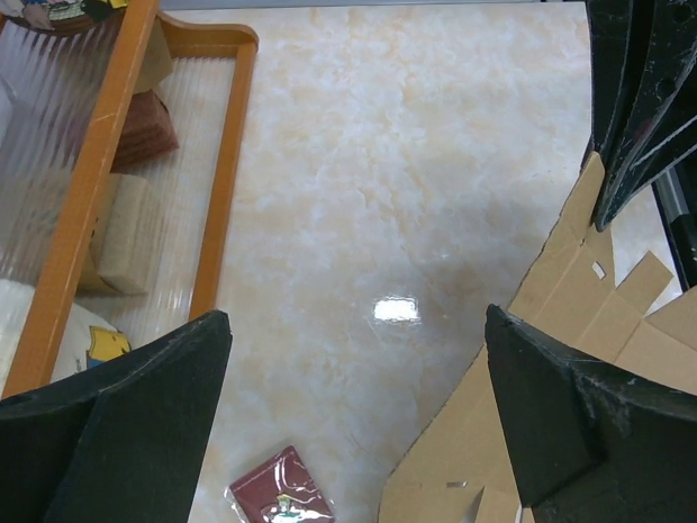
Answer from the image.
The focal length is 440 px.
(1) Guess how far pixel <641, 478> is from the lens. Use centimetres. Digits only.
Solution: 7
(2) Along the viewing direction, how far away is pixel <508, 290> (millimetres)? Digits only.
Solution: 420
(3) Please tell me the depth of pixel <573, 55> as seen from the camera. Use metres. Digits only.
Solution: 0.53
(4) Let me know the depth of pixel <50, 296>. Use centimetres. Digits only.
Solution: 26
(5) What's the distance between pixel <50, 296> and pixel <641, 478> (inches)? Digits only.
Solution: 12
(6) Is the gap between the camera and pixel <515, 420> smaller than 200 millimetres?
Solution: yes
